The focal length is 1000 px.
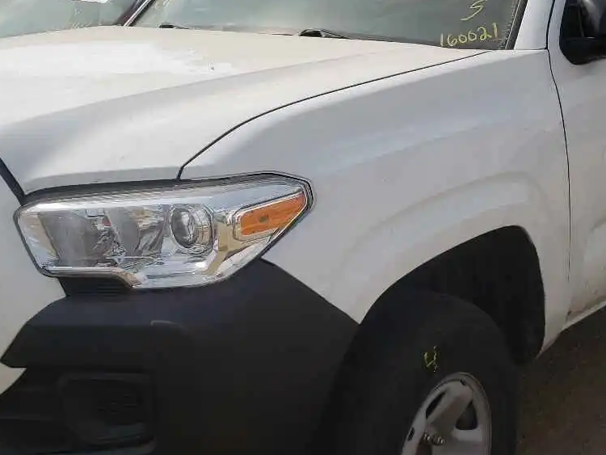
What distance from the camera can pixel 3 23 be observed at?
5.96 m

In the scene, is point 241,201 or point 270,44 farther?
point 270,44

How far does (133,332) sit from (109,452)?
262 millimetres

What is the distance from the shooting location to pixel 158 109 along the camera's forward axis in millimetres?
2267

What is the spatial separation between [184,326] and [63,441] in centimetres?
37

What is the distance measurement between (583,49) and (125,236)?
1630 mm

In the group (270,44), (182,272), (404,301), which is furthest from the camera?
(270,44)

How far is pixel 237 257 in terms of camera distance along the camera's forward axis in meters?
2.02

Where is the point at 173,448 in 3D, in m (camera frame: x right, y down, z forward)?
(-0.26, 0.44, 1.99)

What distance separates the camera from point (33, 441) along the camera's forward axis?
6.76 ft

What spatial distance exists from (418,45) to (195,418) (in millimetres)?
1464

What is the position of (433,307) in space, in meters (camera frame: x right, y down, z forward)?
(0.32, 0.20, 2.44)

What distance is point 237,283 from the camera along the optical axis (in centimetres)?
200

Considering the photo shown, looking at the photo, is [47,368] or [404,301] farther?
[404,301]

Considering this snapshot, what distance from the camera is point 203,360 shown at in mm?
1947

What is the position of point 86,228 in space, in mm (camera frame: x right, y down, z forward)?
(-433, 1, 2001)

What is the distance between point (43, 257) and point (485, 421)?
1327mm

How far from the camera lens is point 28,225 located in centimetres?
202

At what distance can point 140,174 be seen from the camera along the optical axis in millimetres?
2026

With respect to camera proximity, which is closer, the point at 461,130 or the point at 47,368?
the point at 47,368

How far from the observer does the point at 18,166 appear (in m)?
2.06

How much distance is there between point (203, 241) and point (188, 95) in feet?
1.66

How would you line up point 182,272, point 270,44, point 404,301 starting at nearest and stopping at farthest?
point 182,272 → point 404,301 → point 270,44
